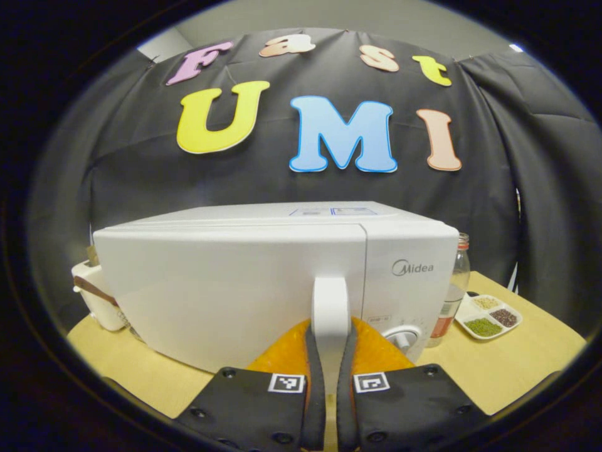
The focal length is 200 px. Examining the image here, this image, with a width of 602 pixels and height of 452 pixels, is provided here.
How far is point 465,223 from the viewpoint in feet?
1.916

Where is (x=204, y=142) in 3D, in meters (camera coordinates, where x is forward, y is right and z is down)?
(0.556, -0.330, -0.308)

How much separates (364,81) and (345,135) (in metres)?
0.329

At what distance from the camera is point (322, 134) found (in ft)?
1.901

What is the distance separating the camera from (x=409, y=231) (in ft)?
0.413

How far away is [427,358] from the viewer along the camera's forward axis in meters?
0.221

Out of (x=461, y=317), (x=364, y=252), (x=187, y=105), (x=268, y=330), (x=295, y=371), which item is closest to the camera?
(x=295, y=371)

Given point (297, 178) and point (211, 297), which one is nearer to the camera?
point (211, 297)

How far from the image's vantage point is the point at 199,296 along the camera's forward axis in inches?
5.76

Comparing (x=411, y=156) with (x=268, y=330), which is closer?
(x=268, y=330)

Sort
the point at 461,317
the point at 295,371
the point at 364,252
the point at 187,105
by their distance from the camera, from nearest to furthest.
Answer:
1. the point at 295,371
2. the point at 364,252
3. the point at 461,317
4. the point at 187,105

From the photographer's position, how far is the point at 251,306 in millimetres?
144

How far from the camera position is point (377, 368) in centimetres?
6.9

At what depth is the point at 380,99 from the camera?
57.1 cm

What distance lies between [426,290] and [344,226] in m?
0.093

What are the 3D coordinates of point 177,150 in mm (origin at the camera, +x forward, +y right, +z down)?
(547, -433, -287)

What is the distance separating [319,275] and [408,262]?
2.59 inches

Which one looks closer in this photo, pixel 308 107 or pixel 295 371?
pixel 295 371

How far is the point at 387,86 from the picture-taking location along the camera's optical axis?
566mm

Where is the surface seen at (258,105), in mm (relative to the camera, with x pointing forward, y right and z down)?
(560, -164, -466)

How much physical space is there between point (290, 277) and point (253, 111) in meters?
0.658

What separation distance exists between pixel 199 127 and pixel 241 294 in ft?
2.215

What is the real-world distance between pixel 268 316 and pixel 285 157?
543 millimetres
